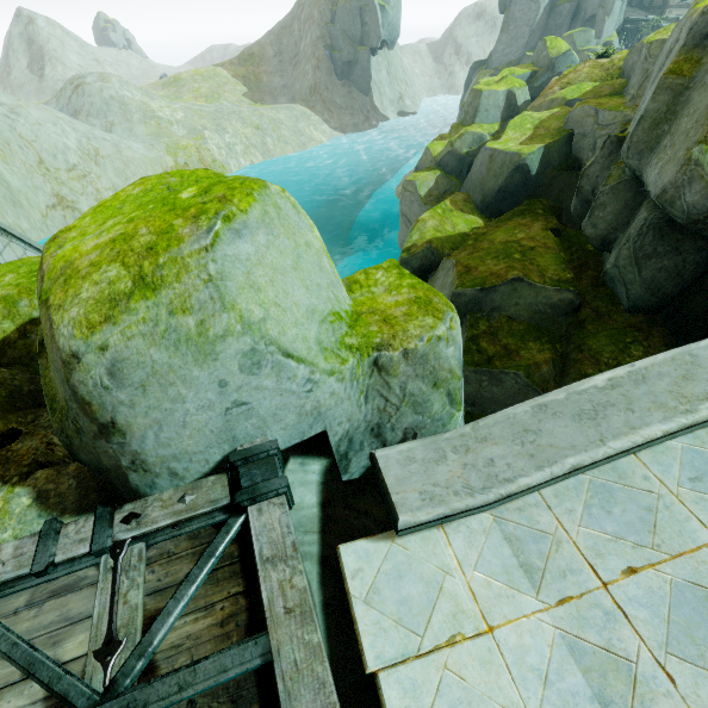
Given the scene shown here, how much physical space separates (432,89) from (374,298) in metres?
82.2

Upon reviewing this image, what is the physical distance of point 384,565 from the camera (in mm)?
2923

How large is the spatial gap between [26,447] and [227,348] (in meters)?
2.95

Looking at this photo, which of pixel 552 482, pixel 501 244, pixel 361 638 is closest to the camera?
pixel 361 638

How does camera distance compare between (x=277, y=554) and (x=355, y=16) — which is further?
(x=355, y=16)

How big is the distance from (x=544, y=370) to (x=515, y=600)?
908 centimetres

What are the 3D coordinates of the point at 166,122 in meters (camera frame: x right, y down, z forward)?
(-18.38, -22.65, 37.38)

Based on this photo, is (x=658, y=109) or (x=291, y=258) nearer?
(x=291, y=258)

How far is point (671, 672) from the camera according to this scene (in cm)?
238

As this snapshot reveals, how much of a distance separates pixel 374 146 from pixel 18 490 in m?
56.5

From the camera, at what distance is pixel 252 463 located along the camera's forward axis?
3.48 metres

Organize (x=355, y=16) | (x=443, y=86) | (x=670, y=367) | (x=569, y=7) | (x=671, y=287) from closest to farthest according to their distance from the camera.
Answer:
(x=670, y=367) → (x=671, y=287) → (x=569, y=7) → (x=355, y=16) → (x=443, y=86)

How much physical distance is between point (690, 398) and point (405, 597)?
9.55 feet

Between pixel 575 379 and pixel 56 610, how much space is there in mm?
11132

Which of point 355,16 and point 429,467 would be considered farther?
point 355,16

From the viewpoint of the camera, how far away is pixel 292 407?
3722 mm

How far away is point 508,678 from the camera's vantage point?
2.40 meters

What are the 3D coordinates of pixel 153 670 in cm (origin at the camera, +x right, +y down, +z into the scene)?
(-134, 211, 249)

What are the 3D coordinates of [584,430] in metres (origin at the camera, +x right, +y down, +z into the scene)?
(1.96, 0.66, 3.26)

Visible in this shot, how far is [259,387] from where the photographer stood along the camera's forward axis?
3.42m

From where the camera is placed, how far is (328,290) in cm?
418

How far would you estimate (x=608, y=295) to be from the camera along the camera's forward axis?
11759mm

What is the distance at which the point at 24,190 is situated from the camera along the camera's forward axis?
2651cm
